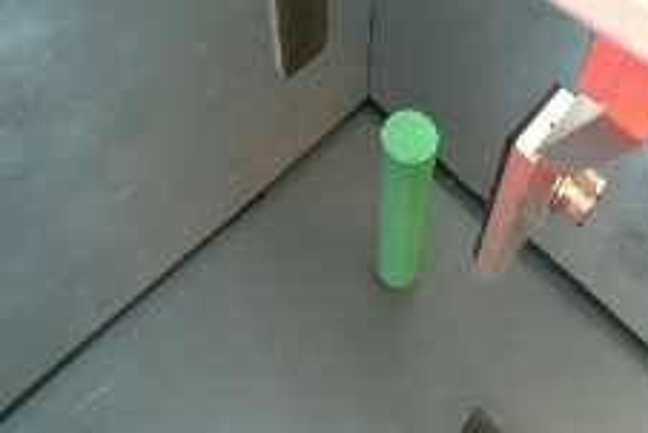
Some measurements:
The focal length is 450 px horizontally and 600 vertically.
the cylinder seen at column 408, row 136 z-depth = 25.7cm
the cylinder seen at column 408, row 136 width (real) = 2.9cm
